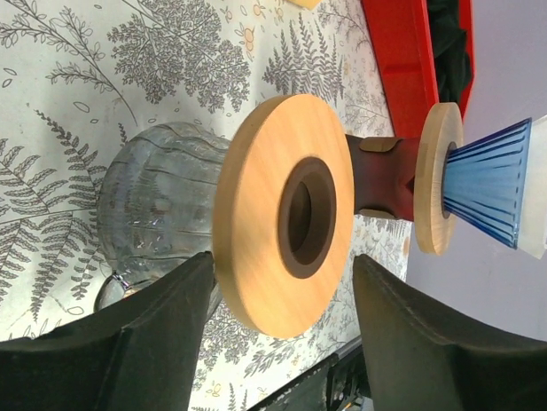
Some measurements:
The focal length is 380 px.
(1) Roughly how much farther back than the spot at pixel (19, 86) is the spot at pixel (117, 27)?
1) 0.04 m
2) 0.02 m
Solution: 1)
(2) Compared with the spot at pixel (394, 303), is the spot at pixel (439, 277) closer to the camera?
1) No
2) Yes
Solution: 1)
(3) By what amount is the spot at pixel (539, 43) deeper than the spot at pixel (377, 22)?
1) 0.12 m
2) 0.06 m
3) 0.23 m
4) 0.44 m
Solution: 3)
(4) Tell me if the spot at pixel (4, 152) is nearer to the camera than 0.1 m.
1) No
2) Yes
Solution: 1)
